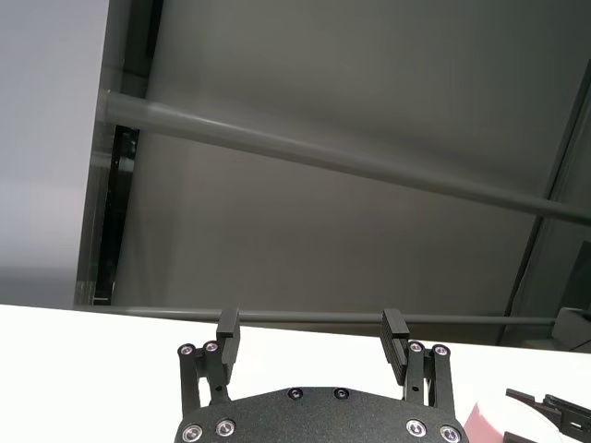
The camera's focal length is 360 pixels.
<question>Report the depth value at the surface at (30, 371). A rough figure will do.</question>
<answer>About 29 centimetres</answer>
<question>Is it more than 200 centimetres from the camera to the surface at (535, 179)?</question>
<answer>No</answer>
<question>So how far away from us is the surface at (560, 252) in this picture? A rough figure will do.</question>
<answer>About 129 centimetres</answer>
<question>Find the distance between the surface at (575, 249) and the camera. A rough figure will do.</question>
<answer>About 132 centimetres</answer>
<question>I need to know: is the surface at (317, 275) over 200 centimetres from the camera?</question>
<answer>No</answer>
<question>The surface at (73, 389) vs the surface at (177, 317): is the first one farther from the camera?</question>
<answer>No</answer>
